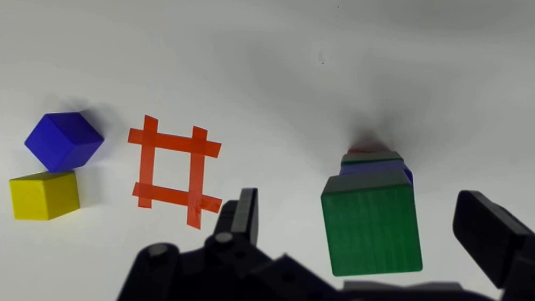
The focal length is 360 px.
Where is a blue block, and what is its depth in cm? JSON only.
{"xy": [64, 140], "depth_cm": 40.7}
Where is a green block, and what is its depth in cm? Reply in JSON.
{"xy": [368, 198], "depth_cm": 19.6}
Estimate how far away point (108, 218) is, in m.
0.471
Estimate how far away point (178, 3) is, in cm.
40.9
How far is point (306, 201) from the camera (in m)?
0.414
